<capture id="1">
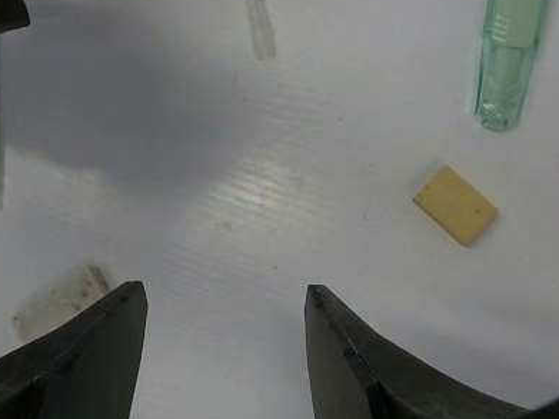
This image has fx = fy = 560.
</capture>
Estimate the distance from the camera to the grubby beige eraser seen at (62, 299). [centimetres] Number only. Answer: 29.3
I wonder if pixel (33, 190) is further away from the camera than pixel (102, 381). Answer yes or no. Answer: Yes
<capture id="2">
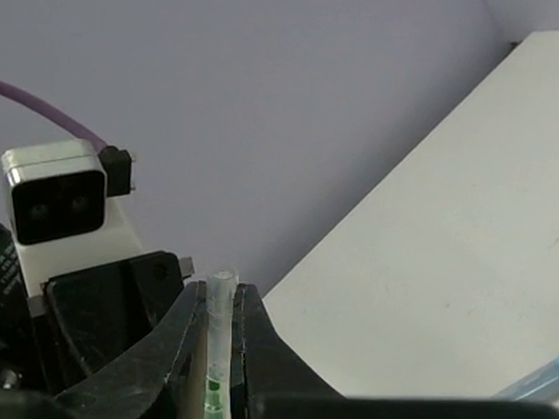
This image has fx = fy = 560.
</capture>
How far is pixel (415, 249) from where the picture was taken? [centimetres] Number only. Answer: 66.6
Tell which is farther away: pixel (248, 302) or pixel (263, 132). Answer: pixel (263, 132)
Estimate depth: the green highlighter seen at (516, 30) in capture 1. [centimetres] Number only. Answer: 26.8
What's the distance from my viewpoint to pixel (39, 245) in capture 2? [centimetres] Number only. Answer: 24.9
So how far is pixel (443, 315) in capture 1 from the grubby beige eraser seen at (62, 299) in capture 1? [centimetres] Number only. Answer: 19.6
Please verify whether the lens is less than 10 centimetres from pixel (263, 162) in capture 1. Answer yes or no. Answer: No
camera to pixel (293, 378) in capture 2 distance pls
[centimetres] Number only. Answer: 8.4
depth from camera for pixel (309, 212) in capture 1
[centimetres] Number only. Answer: 28.5
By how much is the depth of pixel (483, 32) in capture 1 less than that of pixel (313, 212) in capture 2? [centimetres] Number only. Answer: 56.6
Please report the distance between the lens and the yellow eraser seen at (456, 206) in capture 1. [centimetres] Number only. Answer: 26.5
